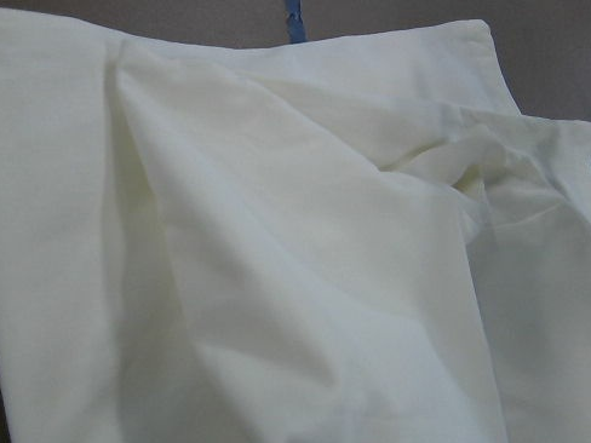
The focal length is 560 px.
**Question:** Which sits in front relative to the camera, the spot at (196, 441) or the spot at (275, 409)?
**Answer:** spot at (275, 409)

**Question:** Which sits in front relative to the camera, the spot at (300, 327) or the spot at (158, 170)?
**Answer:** spot at (300, 327)

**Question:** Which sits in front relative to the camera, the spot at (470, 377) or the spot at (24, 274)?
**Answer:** spot at (24, 274)

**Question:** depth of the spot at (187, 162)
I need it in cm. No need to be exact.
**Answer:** 20

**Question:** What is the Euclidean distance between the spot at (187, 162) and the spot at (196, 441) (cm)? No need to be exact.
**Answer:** 10

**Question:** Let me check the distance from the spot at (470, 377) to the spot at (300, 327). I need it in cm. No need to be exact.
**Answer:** 12

